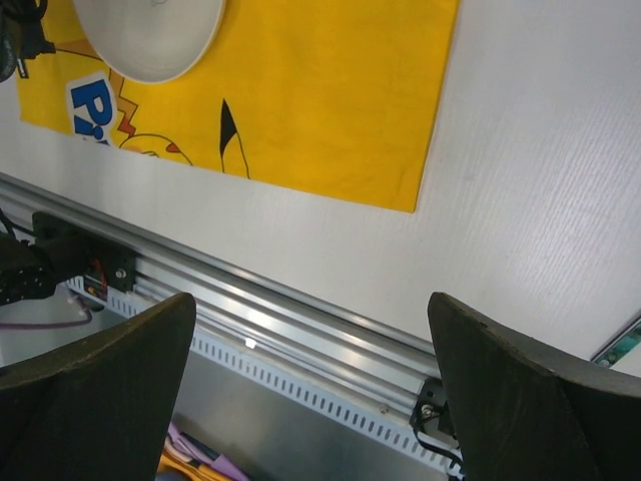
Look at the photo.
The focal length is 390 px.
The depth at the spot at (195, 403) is 59 centimetres.
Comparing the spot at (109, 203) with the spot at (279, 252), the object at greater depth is the spot at (109, 203).
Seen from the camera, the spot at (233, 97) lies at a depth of 40 centimetres.
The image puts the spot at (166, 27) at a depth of 40 centimetres.
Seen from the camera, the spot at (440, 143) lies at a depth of 34 centimetres.
